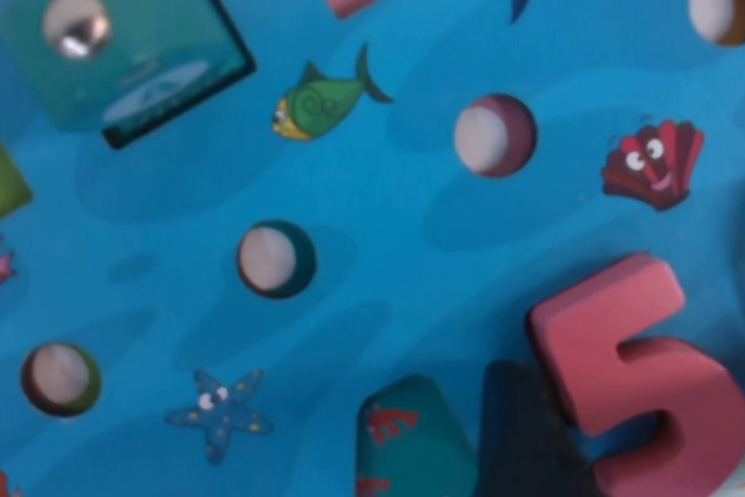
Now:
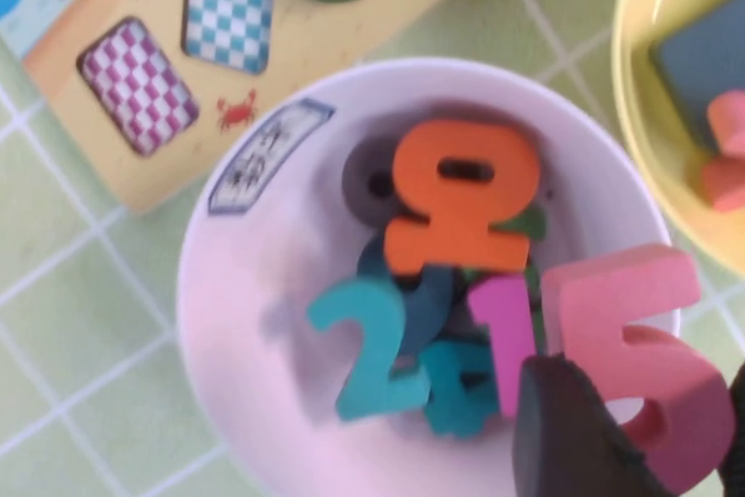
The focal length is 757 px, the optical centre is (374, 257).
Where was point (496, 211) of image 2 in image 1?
out of view
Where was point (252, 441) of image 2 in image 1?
out of view
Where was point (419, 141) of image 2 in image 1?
out of view
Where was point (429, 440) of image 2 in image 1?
out of view
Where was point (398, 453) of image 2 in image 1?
out of view
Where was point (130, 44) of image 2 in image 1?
out of view
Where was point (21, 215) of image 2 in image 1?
out of view
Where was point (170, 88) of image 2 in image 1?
out of view
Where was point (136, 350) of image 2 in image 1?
out of view
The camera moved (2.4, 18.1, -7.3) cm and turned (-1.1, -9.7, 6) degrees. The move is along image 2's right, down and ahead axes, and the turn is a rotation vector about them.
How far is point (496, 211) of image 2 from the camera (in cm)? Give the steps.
In image 1: out of view, so can't triangulate
Depth ≈ 19.2 cm
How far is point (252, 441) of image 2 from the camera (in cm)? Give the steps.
In image 1: out of view, so can't triangulate
Depth ≈ 20.0 cm
